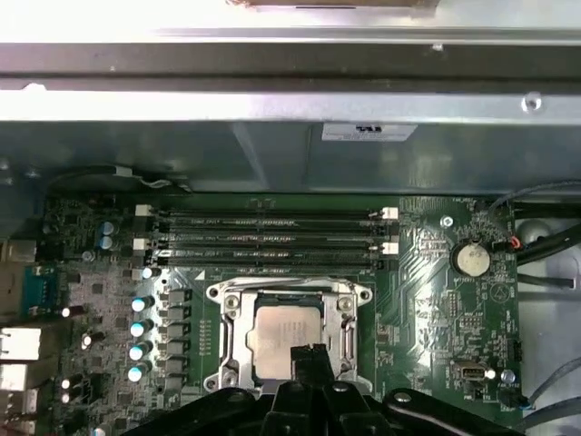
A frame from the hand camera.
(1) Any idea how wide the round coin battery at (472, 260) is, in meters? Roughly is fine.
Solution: 0.02 m
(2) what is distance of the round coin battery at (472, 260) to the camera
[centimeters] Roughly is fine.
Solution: 22 cm
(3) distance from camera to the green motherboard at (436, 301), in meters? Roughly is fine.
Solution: 0.22 m
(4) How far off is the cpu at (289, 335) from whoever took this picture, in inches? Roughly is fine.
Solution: 8 in
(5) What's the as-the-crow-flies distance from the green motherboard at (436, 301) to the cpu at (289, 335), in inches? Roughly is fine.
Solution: 4 in
